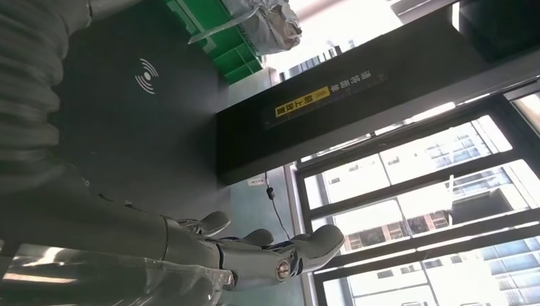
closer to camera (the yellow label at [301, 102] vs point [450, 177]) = yellow label at [301, 102]
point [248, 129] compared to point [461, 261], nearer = point [248, 129]
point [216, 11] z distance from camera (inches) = 23.1
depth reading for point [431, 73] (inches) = 15.6
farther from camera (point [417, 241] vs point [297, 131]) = point [417, 241]
